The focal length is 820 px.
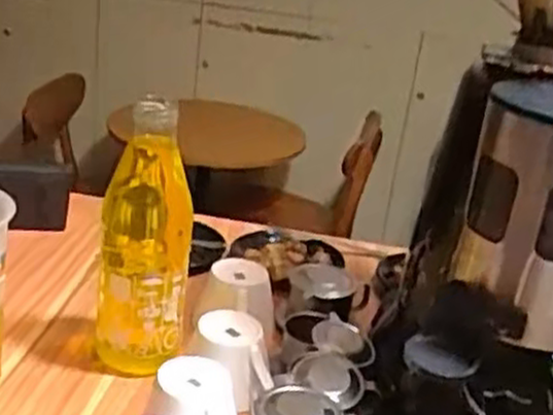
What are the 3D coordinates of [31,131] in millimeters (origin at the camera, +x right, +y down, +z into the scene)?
(-756, -236, 2492)

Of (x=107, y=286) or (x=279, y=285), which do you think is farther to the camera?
(x=279, y=285)

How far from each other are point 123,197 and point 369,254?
1.317 feet

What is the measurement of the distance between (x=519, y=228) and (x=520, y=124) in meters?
0.072

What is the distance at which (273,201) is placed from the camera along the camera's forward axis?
2401 mm

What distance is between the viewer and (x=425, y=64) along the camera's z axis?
234.4cm

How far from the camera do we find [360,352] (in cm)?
77.5

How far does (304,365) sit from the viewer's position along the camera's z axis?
2.418ft

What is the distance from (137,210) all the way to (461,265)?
313mm

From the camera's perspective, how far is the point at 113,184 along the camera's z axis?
74.6 cm

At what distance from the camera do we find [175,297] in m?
0.759

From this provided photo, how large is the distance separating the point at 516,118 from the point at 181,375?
12.84 inches

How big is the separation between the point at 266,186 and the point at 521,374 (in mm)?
1693

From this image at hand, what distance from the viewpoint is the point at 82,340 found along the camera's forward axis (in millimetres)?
803

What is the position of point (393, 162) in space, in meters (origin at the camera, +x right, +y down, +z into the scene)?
(0.351, -0.136, 2.510)

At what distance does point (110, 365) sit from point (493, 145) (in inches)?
16.42

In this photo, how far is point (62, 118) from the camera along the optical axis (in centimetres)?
246.6

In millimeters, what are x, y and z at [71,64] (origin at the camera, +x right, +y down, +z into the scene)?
(-702, -491, 2781)

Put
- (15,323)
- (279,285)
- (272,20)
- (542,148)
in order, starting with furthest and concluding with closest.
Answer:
(272,20) > (279,285) > (15,323) > (542,148)

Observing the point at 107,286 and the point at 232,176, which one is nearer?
the point at 107,286

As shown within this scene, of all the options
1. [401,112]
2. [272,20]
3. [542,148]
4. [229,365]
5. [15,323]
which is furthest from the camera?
[401,112]

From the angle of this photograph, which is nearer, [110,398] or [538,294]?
[538,294]

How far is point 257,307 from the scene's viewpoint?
83.9cm
